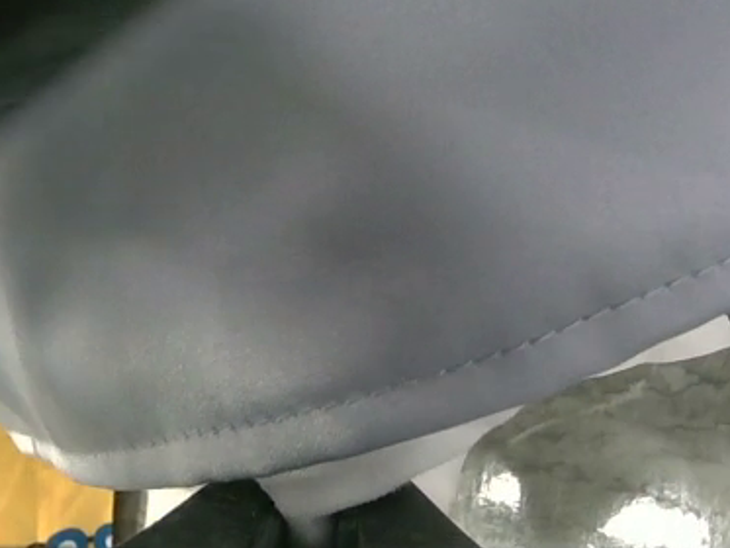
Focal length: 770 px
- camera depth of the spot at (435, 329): 91 mm
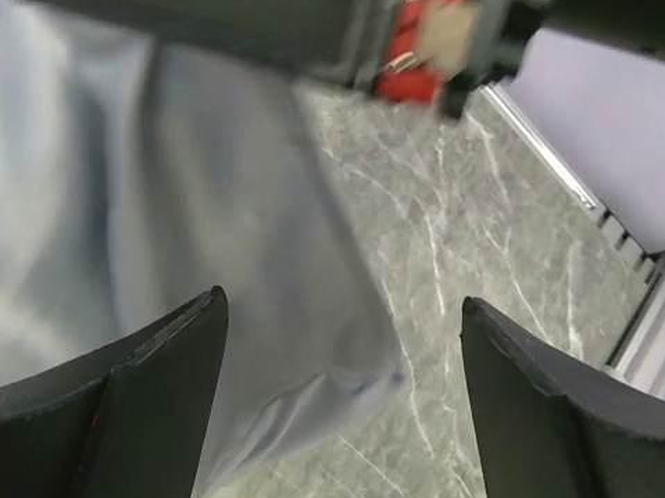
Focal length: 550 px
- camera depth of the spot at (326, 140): 423 mm
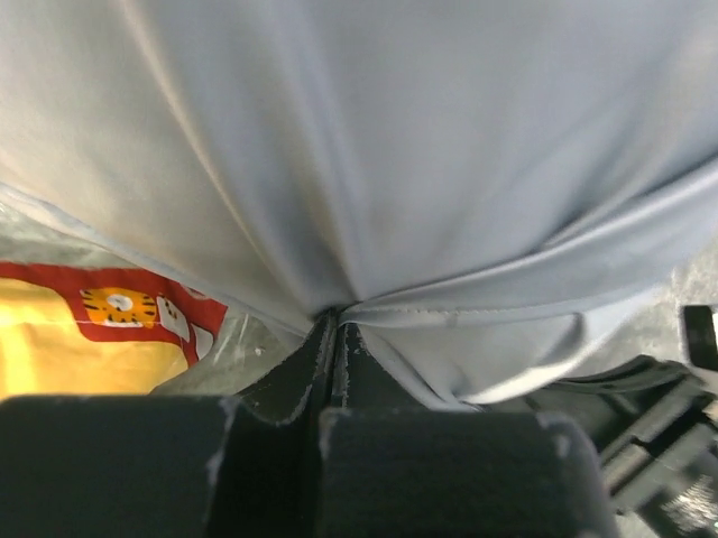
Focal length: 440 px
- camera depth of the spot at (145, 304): 171 mm
